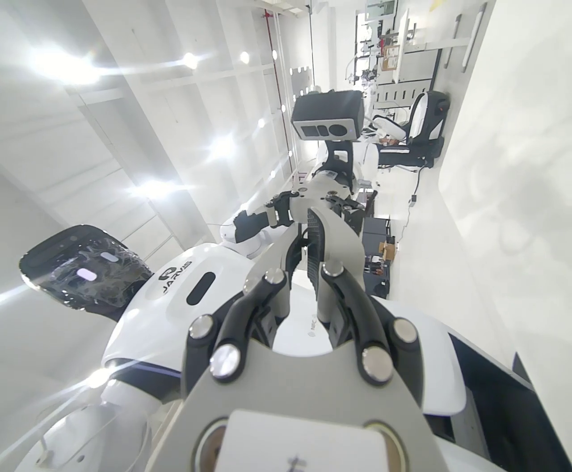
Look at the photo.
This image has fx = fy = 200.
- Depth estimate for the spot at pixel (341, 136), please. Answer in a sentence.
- That's 19.9 cm.
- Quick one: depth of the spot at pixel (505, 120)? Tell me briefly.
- Close to 28.9 cm.
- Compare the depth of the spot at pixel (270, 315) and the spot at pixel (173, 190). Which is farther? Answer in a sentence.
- The spot at pixel (173, 190) is further.
